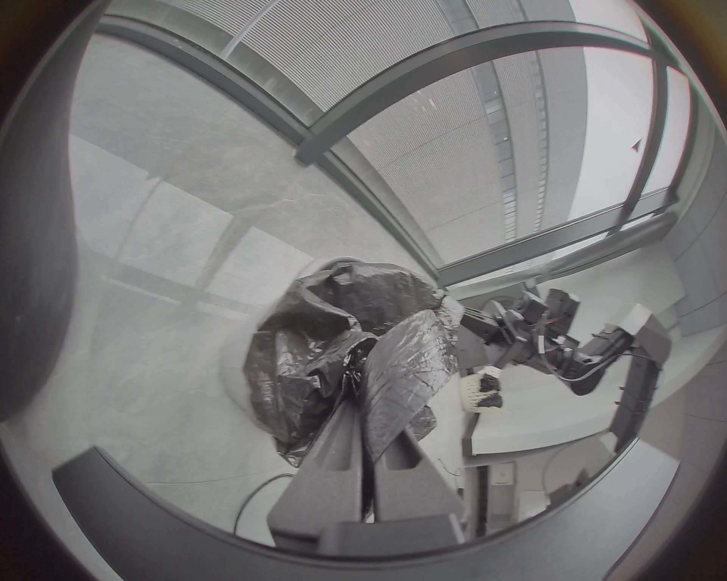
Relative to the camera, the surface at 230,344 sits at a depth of 273 mm.
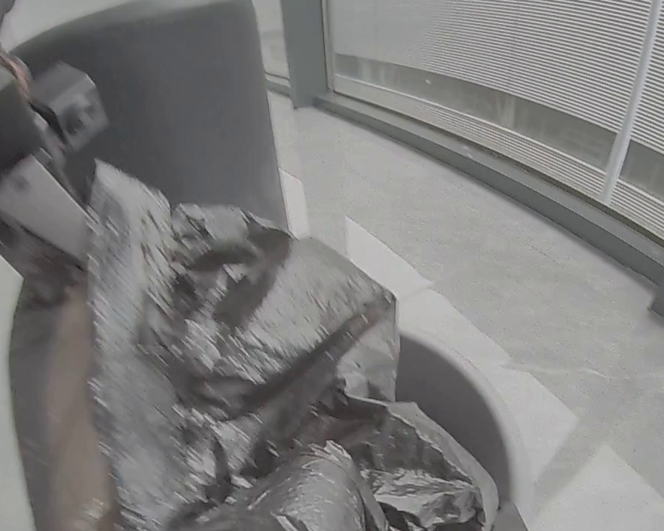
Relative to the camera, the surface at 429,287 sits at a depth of 591 mm.
